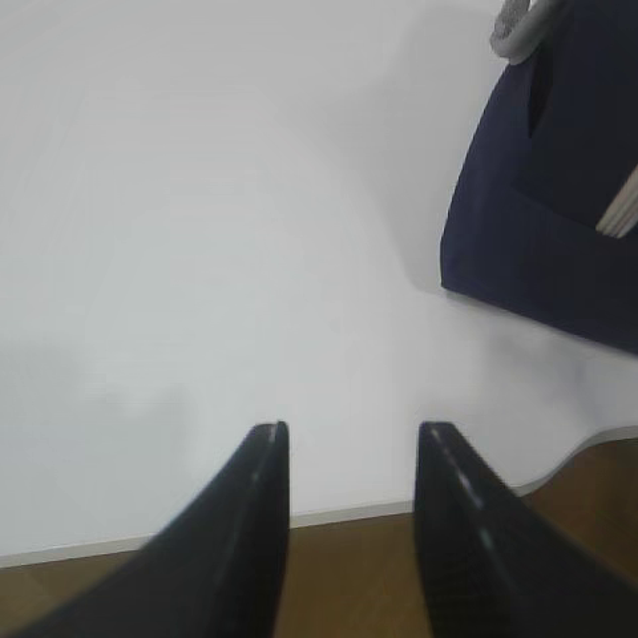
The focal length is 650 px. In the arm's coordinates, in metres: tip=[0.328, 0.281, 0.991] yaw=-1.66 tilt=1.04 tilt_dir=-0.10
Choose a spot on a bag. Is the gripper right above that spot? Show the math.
Bag: at (594, 201)
Spot straight below the gripper: below the picture
Offset right in the picture ≈ 0.112 m
Offset up in the picture ≈ 0.169 m
Picture right, in the arm's axes = (cos(yaw), sin(yaw)) = (cos(-1.66), sin(-1.66)) = (-0.089, -0.996)
Picture up, in the arm's axes = (-sin(yaw), cos(yaw)) = (0.996, -0.089)
Move = offset right × picture right + offset up × picture up = 0.112 × (-0.089, -0.996) + 0.169 × (0.996, -0.089) = (0.158, -0.127) m
Goal = tip + move = (0.328, 0.281) + (0.158, -0.127) = (0.486, 0.154) m
Length of the move = √(0.158² + (-0.127)²) = 0.203 m
Lined up (within 0.02 m)? 0.203 ≥ 0.02, so no
